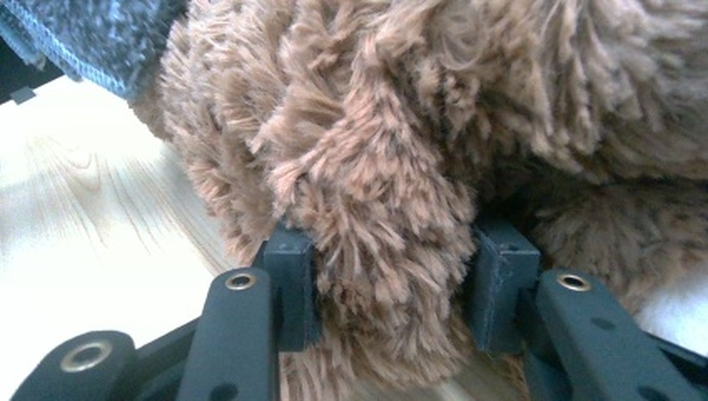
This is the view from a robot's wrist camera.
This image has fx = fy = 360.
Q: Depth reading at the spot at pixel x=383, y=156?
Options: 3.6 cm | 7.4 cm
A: 7.4 cm
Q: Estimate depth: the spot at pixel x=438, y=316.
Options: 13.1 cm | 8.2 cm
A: 8.2 cm
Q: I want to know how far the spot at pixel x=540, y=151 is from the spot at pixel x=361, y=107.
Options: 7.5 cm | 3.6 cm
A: 3.6 cm
